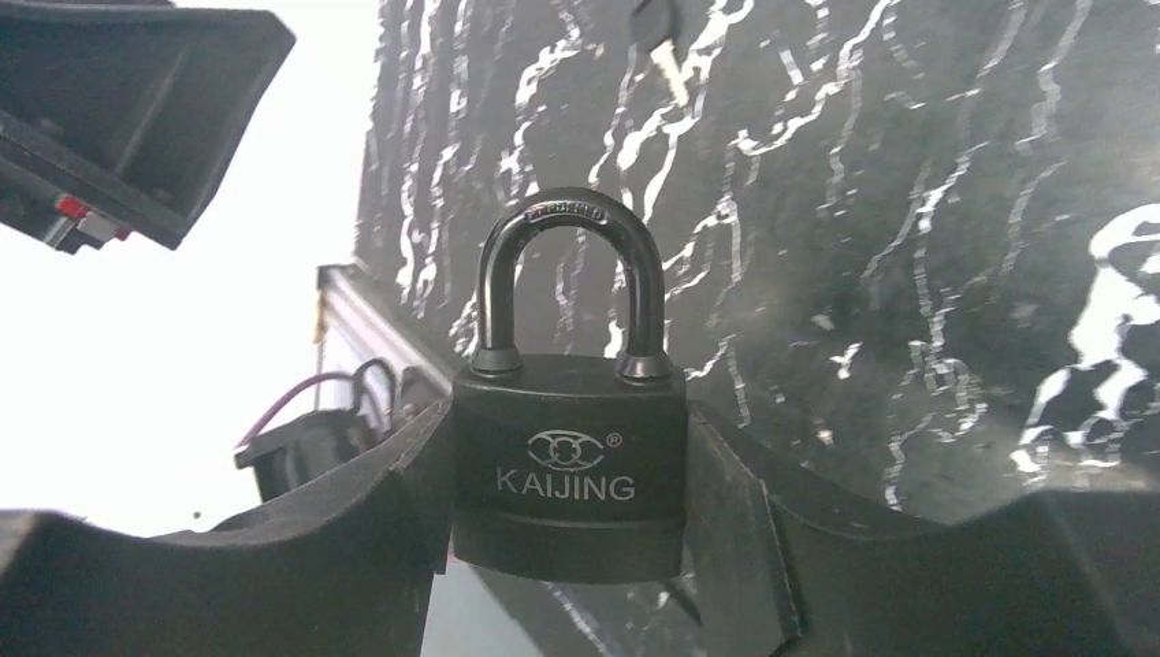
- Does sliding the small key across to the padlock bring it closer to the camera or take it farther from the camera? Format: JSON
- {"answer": "closer"}
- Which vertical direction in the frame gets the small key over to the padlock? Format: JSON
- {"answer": "down"}
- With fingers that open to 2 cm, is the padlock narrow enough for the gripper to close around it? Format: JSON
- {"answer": false}
